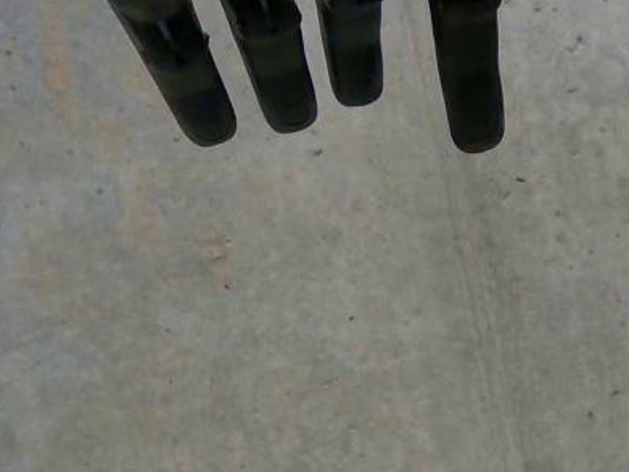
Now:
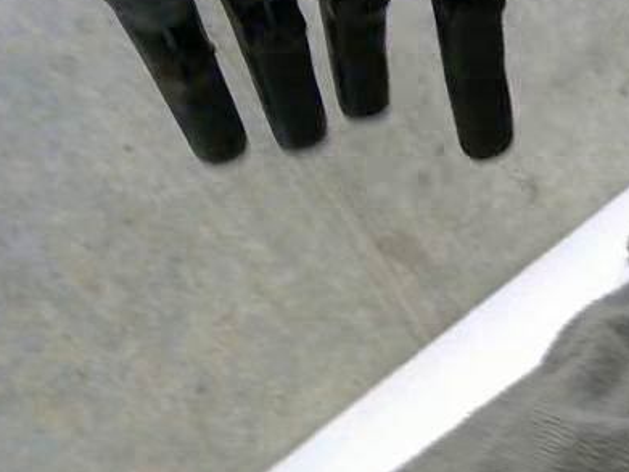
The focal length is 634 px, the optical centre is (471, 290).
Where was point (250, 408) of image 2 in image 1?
out of view
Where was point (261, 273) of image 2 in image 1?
[416, 459]
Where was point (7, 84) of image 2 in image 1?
[281, 240]
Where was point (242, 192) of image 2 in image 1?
[427, 381]
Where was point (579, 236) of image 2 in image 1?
out of view
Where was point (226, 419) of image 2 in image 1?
out of view
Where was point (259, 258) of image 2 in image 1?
[420, 445]
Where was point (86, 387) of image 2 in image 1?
out of view
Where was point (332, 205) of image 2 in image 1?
[499, 415]
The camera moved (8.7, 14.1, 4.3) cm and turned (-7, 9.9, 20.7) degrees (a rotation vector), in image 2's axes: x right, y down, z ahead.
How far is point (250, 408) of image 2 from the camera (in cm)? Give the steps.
Match in image 1: out of view, so can't triangulate
Depth ≈ 59.9 cm
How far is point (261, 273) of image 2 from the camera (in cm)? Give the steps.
Match in image 1: (416, 459)
Lens distortion: small
Without the rotation = (416, 459) rotated by (7, -9.9, -20.7) degrees = (358, 410)
Parallax in y = 410 - 273 = 137 px
Pixels from centre = 410 - 290 = 120 px
Depth = (focal length × move down - pixels from centre × move ahead) / parallax = (634 × 14.1 - 120 × 4.3) / 137 = (8939.4 - 516) / 137 = 8423.4 / 137 = 61.5 cm
